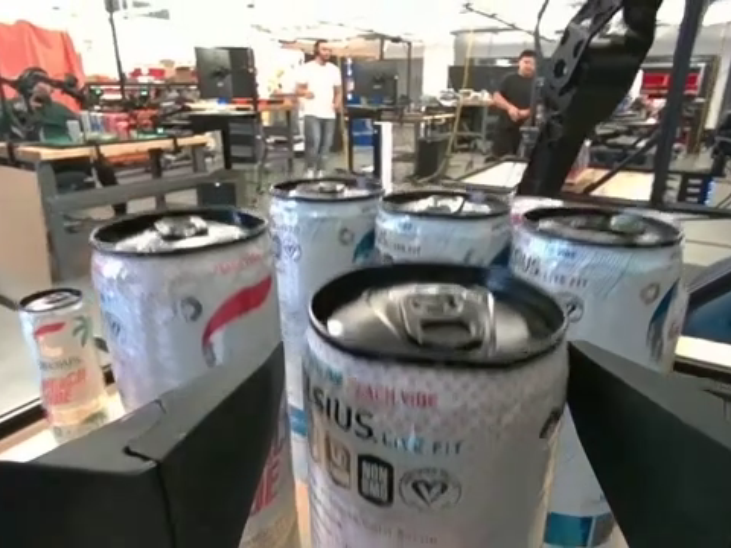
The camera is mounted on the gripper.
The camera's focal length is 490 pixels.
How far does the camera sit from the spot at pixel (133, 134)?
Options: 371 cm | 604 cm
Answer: 371 cm
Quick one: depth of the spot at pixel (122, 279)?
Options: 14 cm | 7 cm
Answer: 14 cm
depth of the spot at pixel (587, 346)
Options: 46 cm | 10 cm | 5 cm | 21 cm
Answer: 10 cm
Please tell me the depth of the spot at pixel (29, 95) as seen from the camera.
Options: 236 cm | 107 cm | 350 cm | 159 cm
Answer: 350 cm
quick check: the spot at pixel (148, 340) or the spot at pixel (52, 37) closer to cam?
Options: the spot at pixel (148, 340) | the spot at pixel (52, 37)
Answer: the spot at pixel (148, 340)
